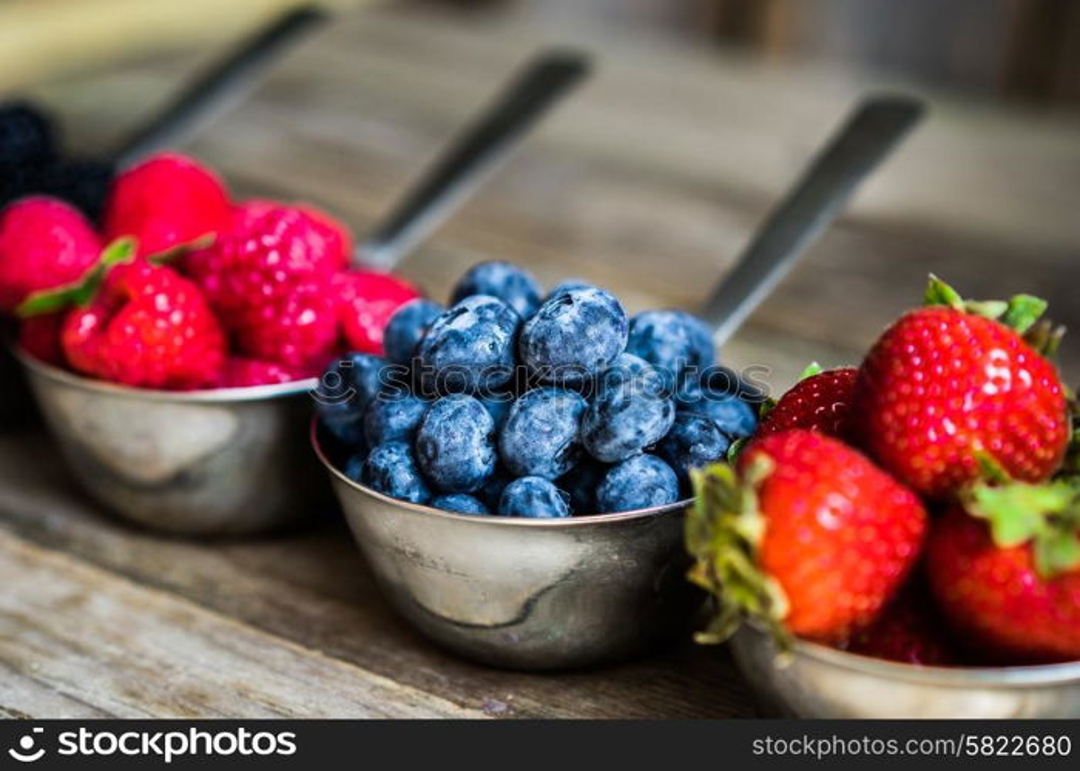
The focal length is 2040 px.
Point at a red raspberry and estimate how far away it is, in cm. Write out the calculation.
Pixel: (147, 332)
Opposite edges: (65, 319), (224, 343)
Apparent size = √((224 - 65)² + (343 - 319)²) = 161 px
Actual size ≈ 2.6 cm
Distance from the camera = focal length · actual size / apparent size = 2040 · 2.6 / 161 = 32.9 cm
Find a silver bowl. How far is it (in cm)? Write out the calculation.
Pixel: (525, 577)
Opposite edges: (361, 549), (695, 605)
Apparent size = √((695 - 361)² + (605 - 549)²) = 339 px
Actual size ≈ 4.8 cm
Distance from the camera = focal length · actual size / apparent size = 2040 · 4.8 / 339 = 28.9 cm
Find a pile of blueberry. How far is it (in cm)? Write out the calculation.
Pixel: (534, 401)
Opposite edges: (321, 404), (756, 395)
Apparent size = √((756 - 321)² + (404 - 395)²) = 435 px
Actual size ≈ 6.2 cm
Distance from the camera = focal length · actual size / apparent size = 2040 · 6.2 / 435 = 29.1 cm
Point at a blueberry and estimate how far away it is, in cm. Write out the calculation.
Pixel: (574, 335)
Opposite edges: (525, 363), (621, 309)
Apparent size = √((621 - 525)² + (363 - 309)²) = 110 px
Actual size ≈ 1.6 cm
Distance from the camera = focal length · actual size / apparent size = 2040 · 1.6 / 110 = 29.7 cm
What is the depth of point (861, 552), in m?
0.253
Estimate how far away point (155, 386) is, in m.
0.329
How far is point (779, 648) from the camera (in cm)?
25.5
